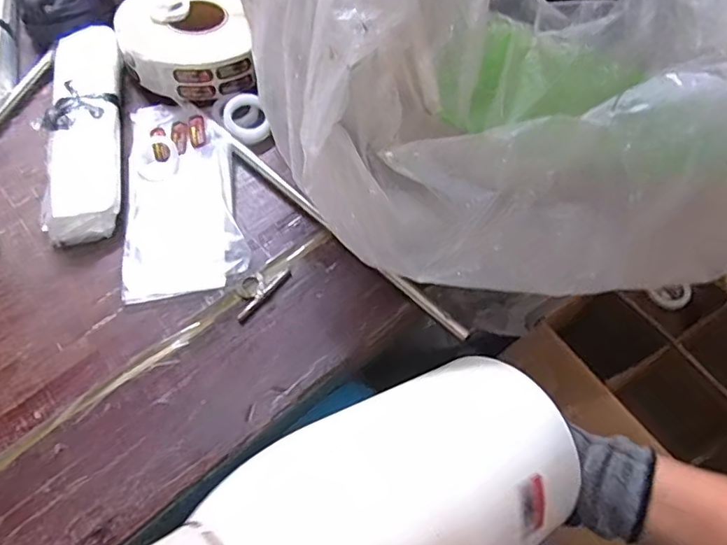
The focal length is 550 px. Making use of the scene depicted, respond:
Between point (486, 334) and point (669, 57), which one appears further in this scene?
point (486, 334)

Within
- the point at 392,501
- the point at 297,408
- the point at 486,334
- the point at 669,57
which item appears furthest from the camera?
the point at 486,334

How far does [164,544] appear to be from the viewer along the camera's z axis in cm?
26.8

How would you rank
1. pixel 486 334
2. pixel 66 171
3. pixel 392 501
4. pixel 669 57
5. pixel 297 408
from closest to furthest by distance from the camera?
pixel 392 501 < pixel 669 57 < pixel 297 408 < pixel 66 171 < pixel 486 334

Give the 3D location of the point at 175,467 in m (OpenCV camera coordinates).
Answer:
(-0.162, 0.168, 0.473)

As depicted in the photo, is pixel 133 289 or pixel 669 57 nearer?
pixel 669 57

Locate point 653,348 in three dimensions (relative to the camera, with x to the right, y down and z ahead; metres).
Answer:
(0.376, 0.099, 0.742)

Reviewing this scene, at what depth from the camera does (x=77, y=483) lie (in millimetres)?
460

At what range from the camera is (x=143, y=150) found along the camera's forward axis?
0.644 metres

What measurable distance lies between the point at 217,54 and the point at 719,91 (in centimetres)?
51.9

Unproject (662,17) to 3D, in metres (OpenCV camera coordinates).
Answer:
(0.226, -0.193, 0.427)

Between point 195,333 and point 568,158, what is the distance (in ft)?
1.200

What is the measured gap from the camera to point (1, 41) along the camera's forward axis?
71.4cm

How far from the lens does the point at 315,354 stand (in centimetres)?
52.1

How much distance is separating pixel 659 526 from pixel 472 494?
5.59 inches

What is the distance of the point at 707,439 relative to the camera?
70.2cm

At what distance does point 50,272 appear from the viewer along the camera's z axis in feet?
1.841

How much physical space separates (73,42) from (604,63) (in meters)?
0.635

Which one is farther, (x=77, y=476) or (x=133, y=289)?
(x=133, y=289)

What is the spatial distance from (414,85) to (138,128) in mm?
381

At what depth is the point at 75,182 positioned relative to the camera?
583 millimetres

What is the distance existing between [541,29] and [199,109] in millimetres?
415

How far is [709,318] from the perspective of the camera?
766mm
